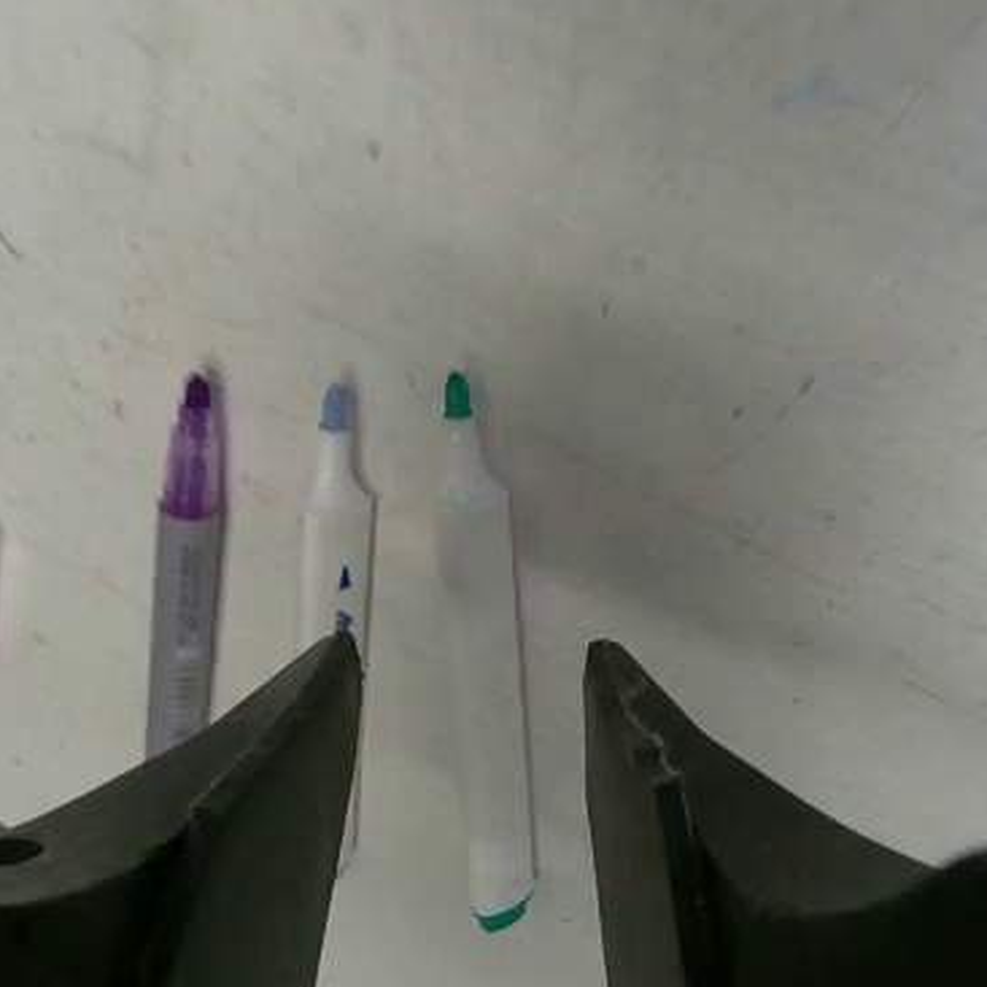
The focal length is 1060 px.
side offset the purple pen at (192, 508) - 0.050 meters to the left
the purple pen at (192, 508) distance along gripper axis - 0.041 meters
